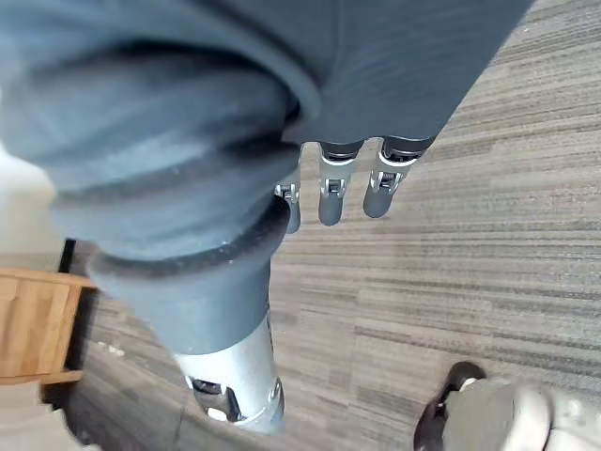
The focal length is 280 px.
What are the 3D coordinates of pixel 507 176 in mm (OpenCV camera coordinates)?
(374, -108, 492)

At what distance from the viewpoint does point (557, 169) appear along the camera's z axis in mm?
458

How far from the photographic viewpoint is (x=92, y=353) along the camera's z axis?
3.470 ft

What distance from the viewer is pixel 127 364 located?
37.00 inches

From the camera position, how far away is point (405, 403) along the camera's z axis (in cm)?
50.7

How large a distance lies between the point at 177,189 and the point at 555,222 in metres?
0.594

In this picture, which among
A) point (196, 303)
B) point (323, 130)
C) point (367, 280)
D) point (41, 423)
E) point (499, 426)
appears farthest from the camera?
point (41, 423)

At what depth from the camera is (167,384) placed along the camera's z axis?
83.1 centimetres

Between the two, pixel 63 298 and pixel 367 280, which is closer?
pixel 367 280

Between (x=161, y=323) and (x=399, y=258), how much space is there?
1.800ft

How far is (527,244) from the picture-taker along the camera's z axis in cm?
46.2

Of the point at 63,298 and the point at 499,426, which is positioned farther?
the point at 63,298

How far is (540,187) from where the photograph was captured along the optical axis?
46.5cm

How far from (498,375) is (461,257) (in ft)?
0.640

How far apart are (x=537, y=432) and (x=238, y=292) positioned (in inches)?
10.07

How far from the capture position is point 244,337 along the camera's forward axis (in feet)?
0.250

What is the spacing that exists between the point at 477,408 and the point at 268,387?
12.10 inches

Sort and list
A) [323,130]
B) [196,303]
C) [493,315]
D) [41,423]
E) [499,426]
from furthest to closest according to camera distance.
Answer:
1. [41,423]
2. [493,315]
3. [499,426]
4. [323,130]
5. [196,303]

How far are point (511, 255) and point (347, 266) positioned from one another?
0.285 meters

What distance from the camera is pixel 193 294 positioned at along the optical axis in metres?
0.060

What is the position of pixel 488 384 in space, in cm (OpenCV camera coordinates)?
(21.3, 16.1, 30.8)

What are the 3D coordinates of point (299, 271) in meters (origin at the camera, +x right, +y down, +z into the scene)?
(0.012, 0.079, 0.669)

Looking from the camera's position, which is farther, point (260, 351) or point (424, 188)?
point (424, 188)
